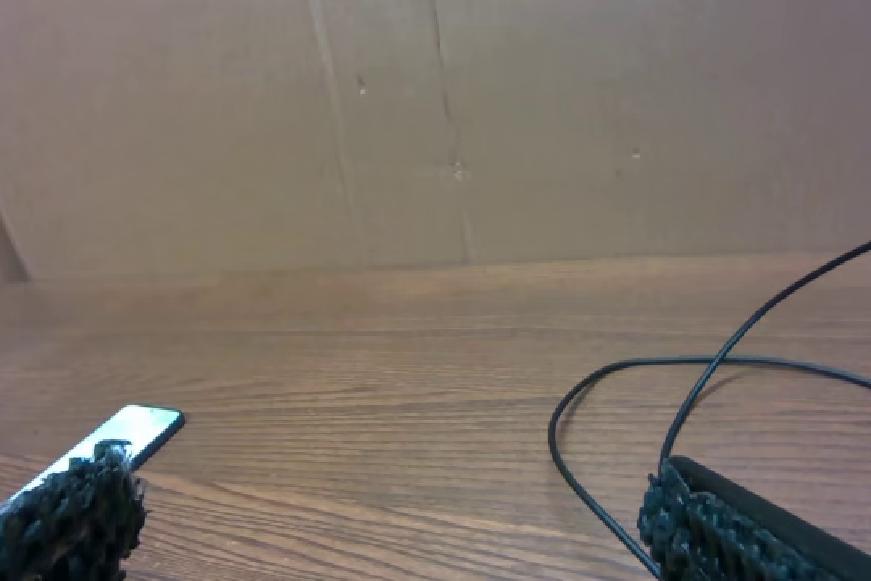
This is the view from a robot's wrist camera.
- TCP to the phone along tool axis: 11.3 inches
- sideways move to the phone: 8.9 inches left
